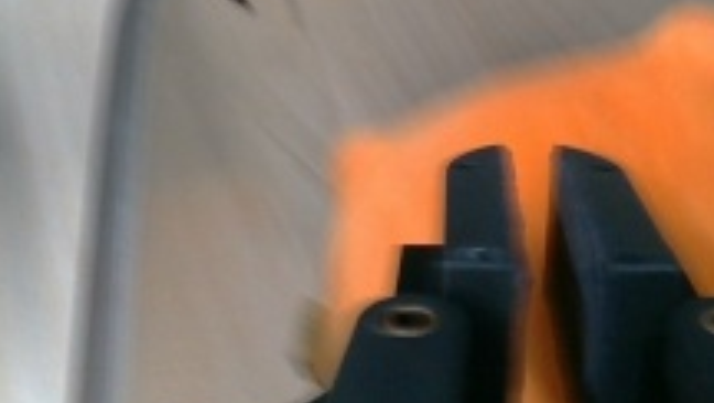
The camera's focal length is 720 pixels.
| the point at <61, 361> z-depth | 28.6 cm. |
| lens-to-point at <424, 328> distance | 6.9 cm. |
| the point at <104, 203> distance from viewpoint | 13.4 cm. |
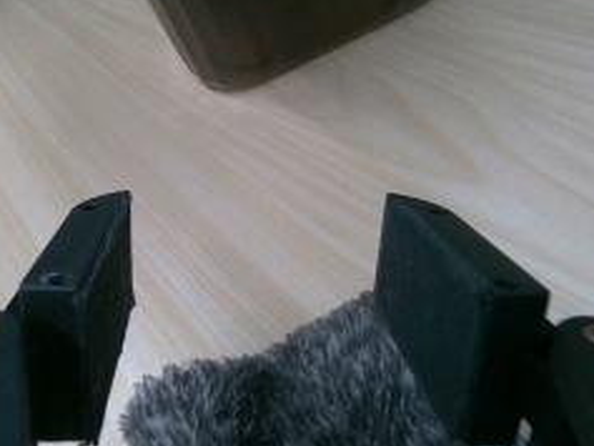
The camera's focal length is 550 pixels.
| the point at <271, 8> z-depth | 21.8 cm. |
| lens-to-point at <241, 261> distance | 19.4 cm. |
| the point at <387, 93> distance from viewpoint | 22.7 cm. |
